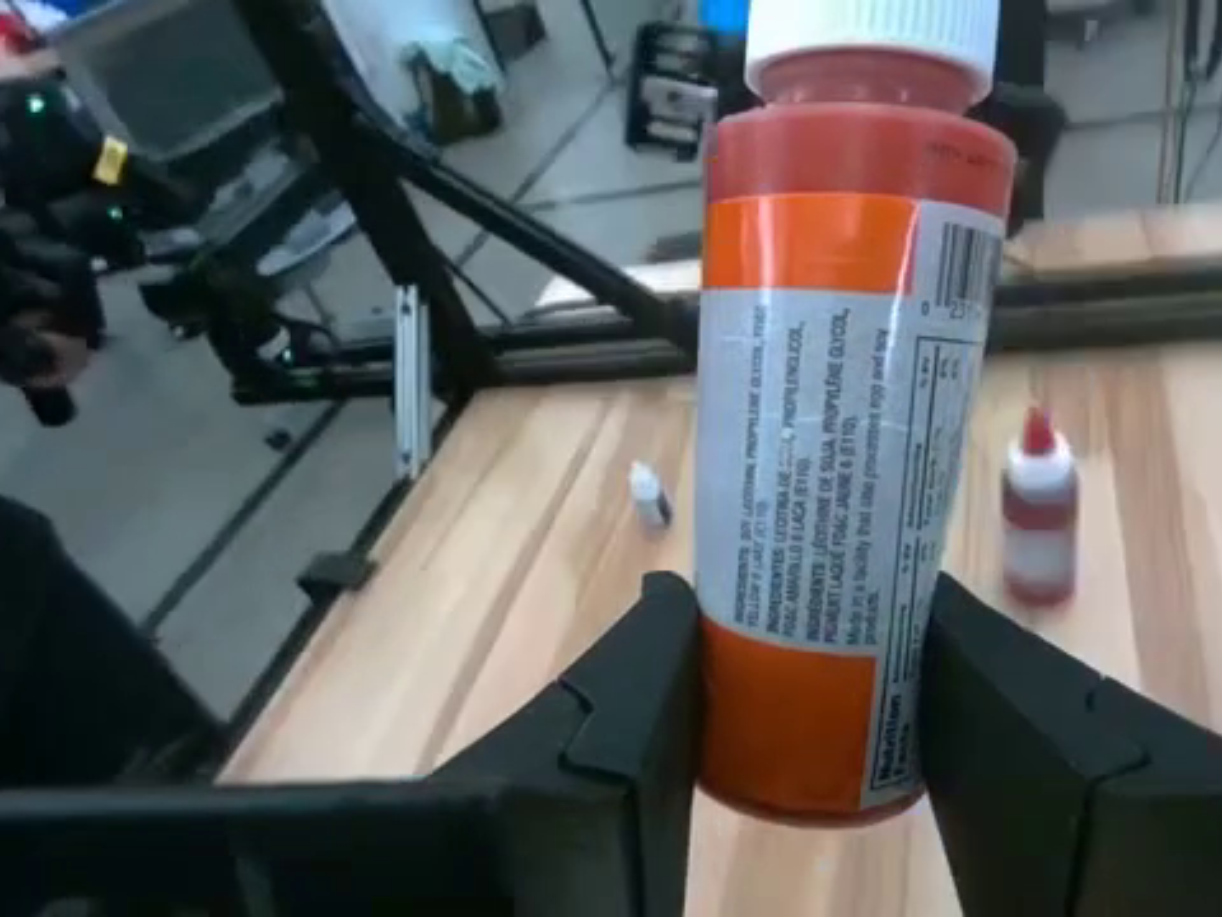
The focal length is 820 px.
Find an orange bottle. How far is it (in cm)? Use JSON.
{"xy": [833, 459], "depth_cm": 8.4}
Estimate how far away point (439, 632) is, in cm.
51.7
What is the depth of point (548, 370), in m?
0.69
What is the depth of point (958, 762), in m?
0.08
